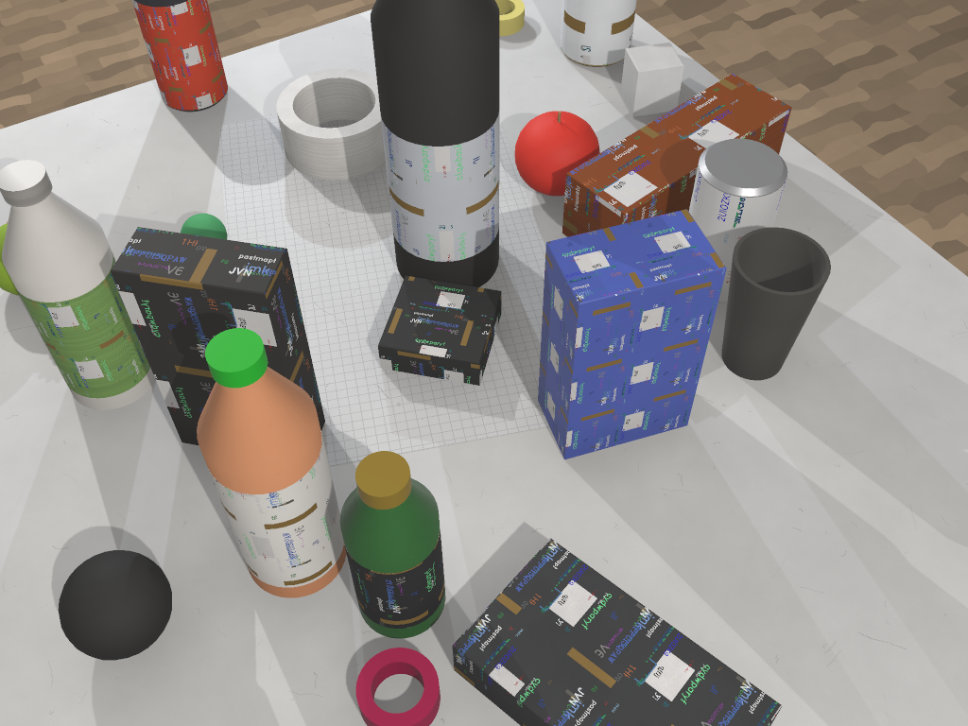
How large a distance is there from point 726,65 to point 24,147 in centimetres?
179.3

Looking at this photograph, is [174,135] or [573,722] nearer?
[573,722]

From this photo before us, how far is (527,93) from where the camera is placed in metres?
1.02

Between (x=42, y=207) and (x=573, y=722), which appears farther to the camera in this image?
(x=42, y=207)

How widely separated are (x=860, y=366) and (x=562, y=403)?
0.26 meters

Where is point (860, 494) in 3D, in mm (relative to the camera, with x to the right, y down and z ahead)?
(266, 93, 714)

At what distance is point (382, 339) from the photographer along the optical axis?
771 millimetres

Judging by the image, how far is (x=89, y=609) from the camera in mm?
596

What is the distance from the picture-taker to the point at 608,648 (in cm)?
60.2

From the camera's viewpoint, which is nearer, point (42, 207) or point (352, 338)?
point (42, 207)

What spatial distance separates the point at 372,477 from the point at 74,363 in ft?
0.98

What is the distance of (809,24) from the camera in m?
2.47

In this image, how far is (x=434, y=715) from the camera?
2.006 feet

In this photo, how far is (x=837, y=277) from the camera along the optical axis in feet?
2.79

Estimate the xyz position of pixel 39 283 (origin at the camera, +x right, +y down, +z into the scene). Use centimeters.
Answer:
(-29.1, -5.2, 66.0)

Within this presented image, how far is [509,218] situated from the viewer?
35.35 inches

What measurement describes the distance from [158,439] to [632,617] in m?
0.37
